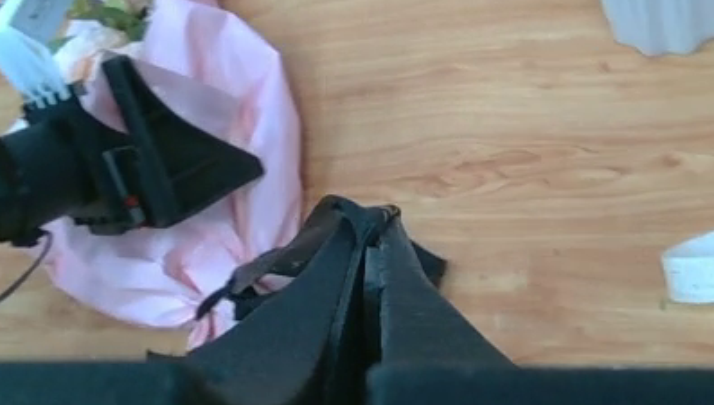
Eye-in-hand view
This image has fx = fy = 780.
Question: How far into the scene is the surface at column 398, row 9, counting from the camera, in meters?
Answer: 0.592 meters

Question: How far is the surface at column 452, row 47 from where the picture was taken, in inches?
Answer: 21.7 inches

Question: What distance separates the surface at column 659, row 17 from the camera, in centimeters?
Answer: 44.3 centimeters

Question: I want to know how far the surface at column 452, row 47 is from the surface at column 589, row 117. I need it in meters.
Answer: 0.122 meters

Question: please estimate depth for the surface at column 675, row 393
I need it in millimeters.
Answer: 33 millimeters

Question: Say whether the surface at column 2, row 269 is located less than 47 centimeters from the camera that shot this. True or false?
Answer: false

